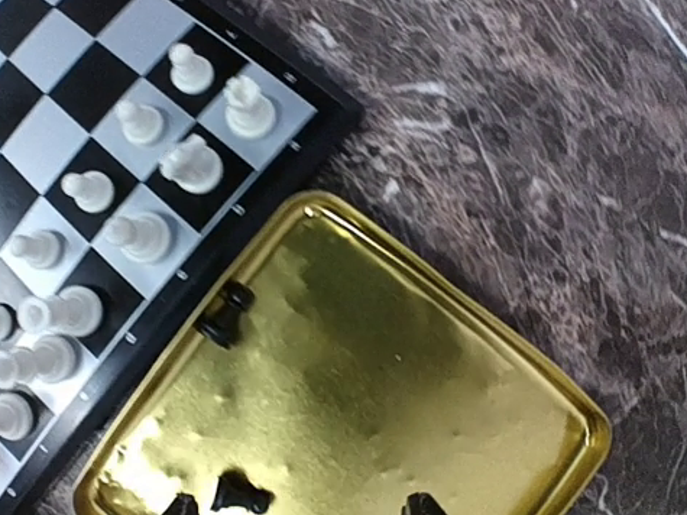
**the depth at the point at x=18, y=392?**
about 0.166 metres

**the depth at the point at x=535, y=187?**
about 0.203 metres

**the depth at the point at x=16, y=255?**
about 0.162 metres

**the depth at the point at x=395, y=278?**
about 0.195 metres

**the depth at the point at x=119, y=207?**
about 0.174 metres

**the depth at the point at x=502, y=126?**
about 0.204 metres

